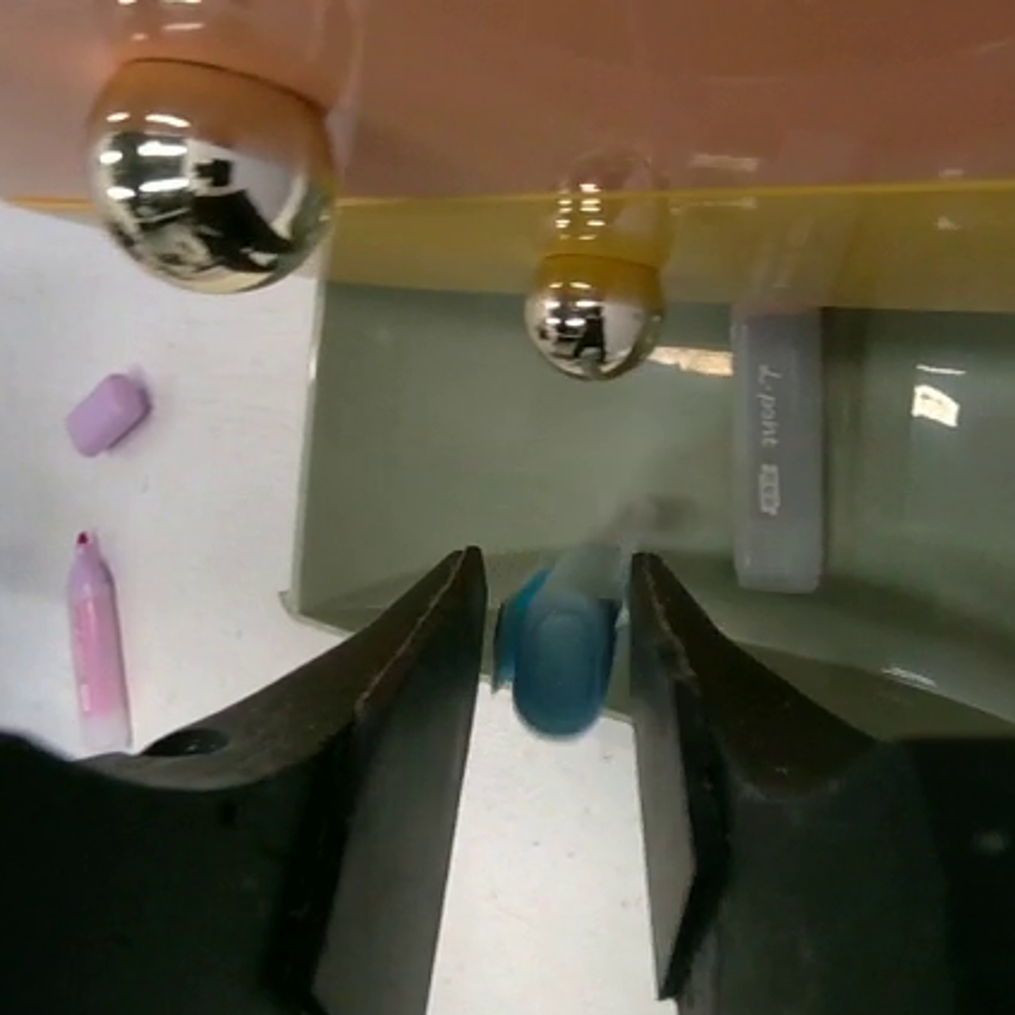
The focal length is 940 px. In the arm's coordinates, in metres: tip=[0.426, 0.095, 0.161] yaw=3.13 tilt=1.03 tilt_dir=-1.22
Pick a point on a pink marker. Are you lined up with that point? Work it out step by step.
Pink marker: at (92, 587)
Going straight down, the gripper lands at: (783, 548)
Offset right in the picture: about -0.343 m
Offset up in the picture: about -0.030 m
Picture right, in the arm's axes = (cos(yaw), sin(yaw)) = (cos(3.13), sin(3.13)) = (-1.000, 0.012)
Picture up, in the arm's axes = (-sin(yaw), cos(yaw)) = (-0.012, -1.000)
Move = offset right * picture right + offset up * picture up = -0.343 * (-1.000, 0.012) + (-0.030) * (-0.012, -1.000) = (0.343, 0.026) m
Target = tip + move = (0.426, 0.095) + (0.343, 0.026) = (0.769, 0.121) m
Length of the move = sqrt(0.343^2 + 0.026^2) = 0.344 m
Lined up (within 0.02 m)? 0.344 >= 0.02, so no
